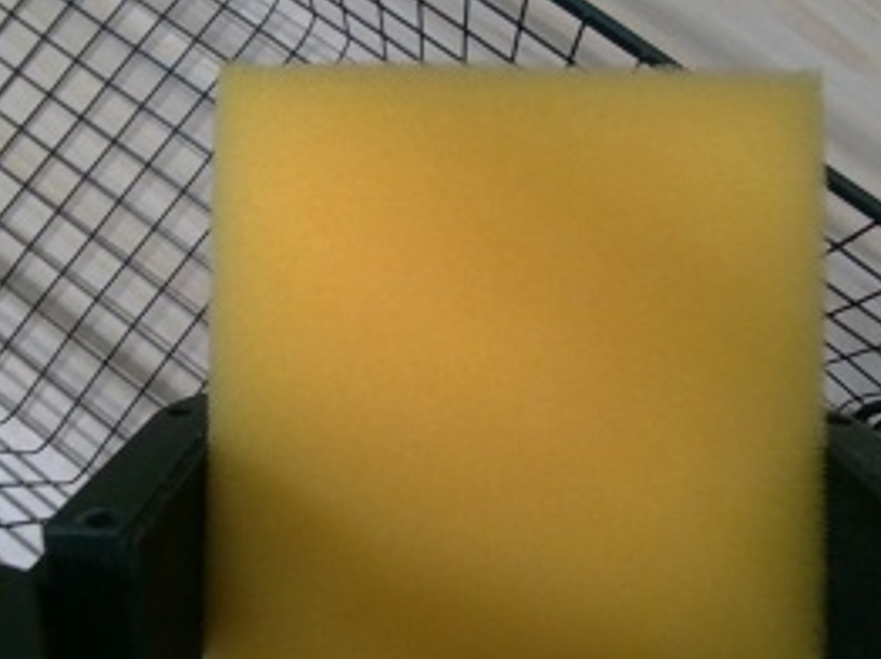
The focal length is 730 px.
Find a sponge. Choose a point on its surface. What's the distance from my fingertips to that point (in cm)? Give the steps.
Where the fingertips would meet: pixel (479, 435), depth ≈ 11.2 cm
Sponge: pixel (519, 432), depth ≈ 7.6 cm
Forward = object depth − fingertip depth = 7.6 − 11.2 = -3.6 cm
Right of the fingertips ≈ 0.1 cm
Down from the fingertips ≈ -0.3 cm
Distance = √(forward² + right² + down²) = √((-3.6)² + 0.1² + (-0.3)²) = 3.6 cm
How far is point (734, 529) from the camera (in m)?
0.08
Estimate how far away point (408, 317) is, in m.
0.08
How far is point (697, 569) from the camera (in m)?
0.08
